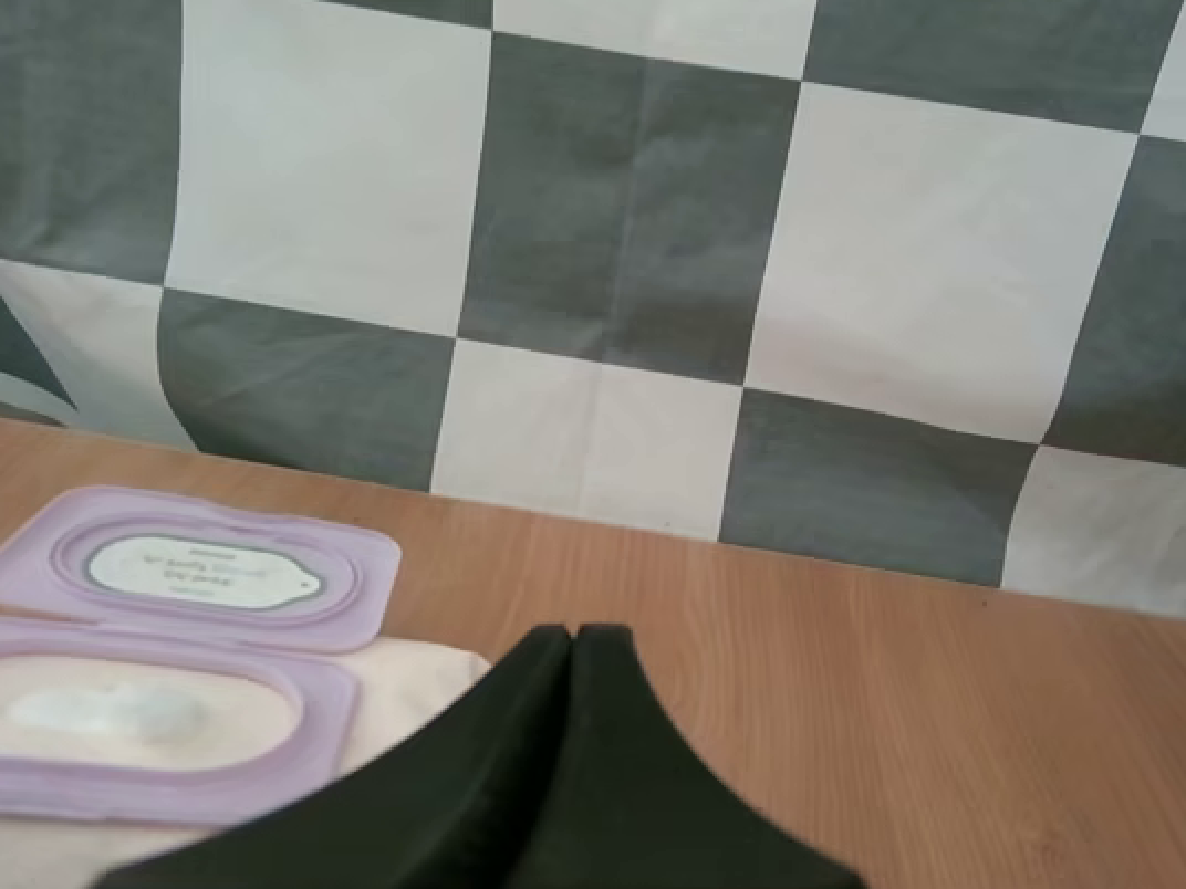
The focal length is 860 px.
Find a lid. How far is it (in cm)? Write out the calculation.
Pixel: (164, 562)
Opposite edges: (10, 537), (385, 602)
Apparent size = sqrt((385 - 10)^2 + (602 - 537)^2) = 381 px
Physical size ≈ 11.0 cm
Depth = focal length * physical size / apparent size = 860 * 11.0 / 381 = 24.8 cm
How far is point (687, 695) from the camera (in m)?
0.352
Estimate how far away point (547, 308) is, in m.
0.454
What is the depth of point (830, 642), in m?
0.399
